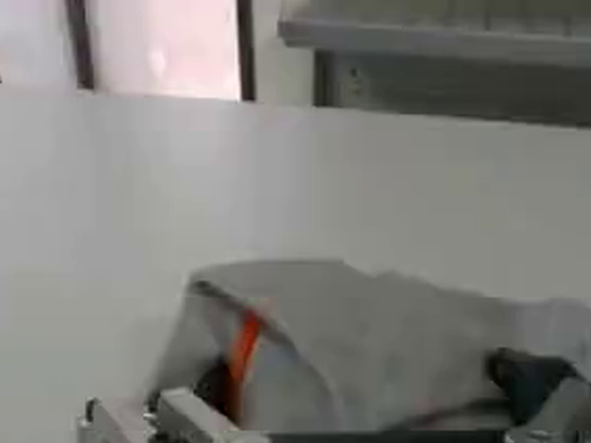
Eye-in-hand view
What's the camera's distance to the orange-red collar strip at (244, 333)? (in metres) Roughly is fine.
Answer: 0.24 m, roughly.
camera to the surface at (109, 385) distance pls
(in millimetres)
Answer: 236 mm.
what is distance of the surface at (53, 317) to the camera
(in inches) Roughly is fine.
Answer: 11 in or so.
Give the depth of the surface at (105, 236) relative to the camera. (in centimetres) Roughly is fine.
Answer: Roughly 33 cm.
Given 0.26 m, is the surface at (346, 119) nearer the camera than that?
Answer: No.
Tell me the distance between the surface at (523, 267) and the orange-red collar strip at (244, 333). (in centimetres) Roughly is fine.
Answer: Roughly 13 cm in a straight line.
